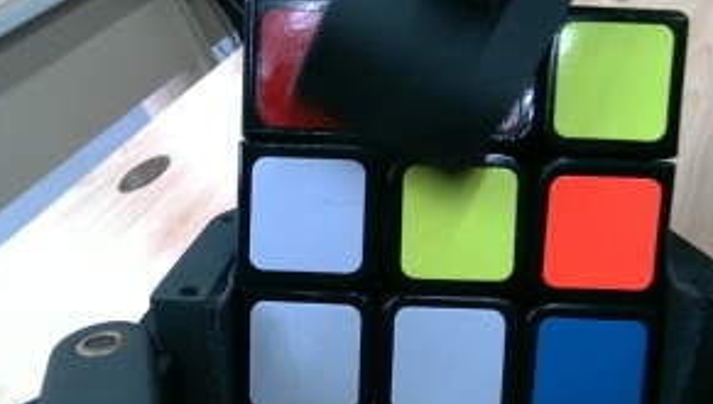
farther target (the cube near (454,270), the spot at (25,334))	The spot at (25,334).
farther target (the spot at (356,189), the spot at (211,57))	The spot at (211,57).
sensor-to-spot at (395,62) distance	7 cm.
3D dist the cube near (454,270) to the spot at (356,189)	2 cm.
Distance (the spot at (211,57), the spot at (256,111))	199 cm.
